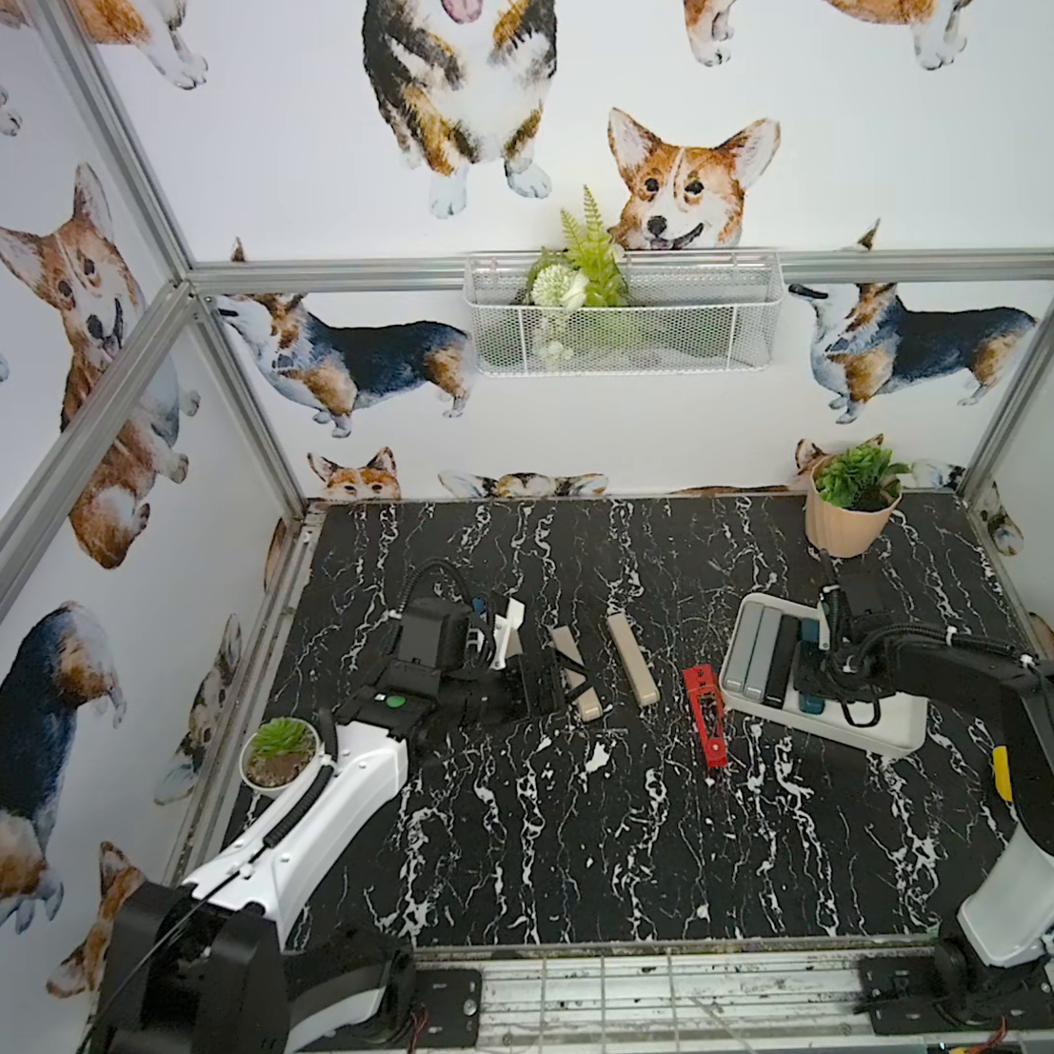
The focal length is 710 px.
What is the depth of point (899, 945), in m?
0.80
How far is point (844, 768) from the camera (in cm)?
93.0
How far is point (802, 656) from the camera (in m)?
0.91
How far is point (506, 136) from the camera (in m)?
0.84
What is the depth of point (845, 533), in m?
1.09
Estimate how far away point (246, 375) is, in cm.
106.0
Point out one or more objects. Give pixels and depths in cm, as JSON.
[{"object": "pink potted plant", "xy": [854, 491], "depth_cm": 106.8}, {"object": "fern with white flower", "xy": [573, 275], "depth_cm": 84.0}]
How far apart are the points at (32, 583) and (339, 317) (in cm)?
53.6
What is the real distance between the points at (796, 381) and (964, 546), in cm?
39.6
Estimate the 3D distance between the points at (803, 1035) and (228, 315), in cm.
114.7
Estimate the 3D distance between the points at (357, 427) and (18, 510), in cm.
54.7
